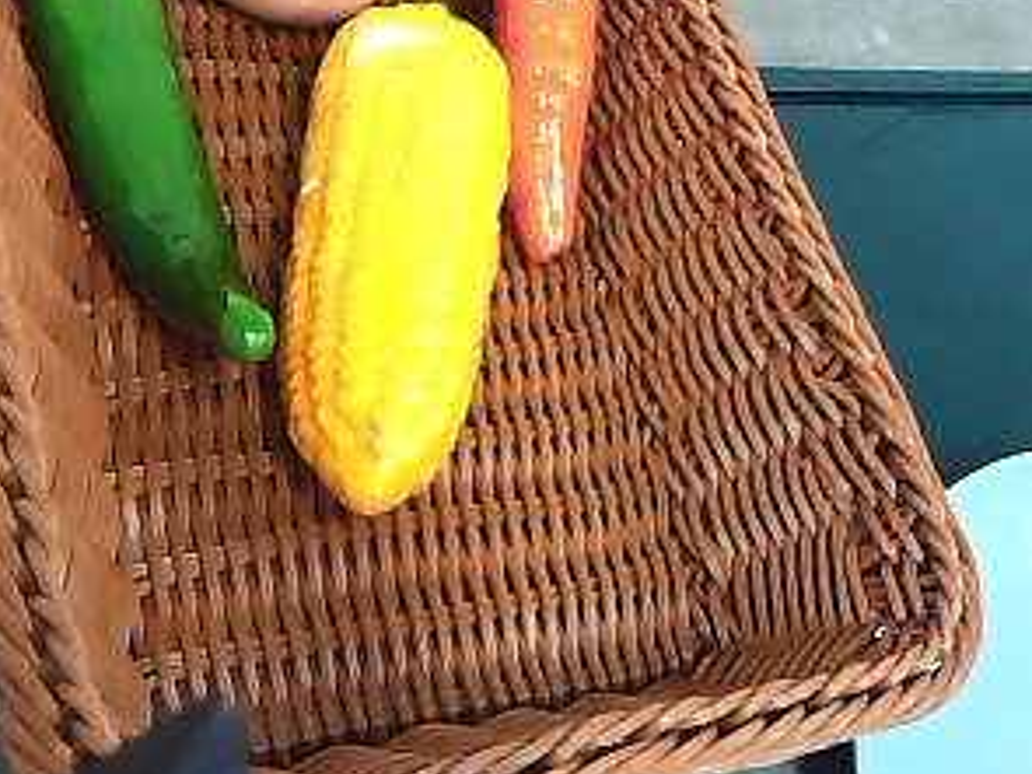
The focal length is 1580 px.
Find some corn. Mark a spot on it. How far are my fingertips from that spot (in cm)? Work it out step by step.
Where the fingertips would meet: pixel (759, 730), depth ~ 12.3 cm
Corn: pixel (407, 155), depth ~ 35.9 cm
Forward = object depth - fingertip depth = 35.9 - 12.3 = 23.6 cm
Right of the fingertips ~ -7.8 cm
Down from the fingertips ~ -7.3 cm
Distance = sqrt(forward**2 + right**2 + down**2) = sqrt(23.6**2 + (-7.8)**2 + (-7.3)**2) = 25.9 cm
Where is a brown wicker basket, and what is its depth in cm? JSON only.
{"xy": [687, 558], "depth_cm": 38.6}
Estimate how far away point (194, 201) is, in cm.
35.0
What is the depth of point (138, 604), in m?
0.32
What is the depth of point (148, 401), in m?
0.35
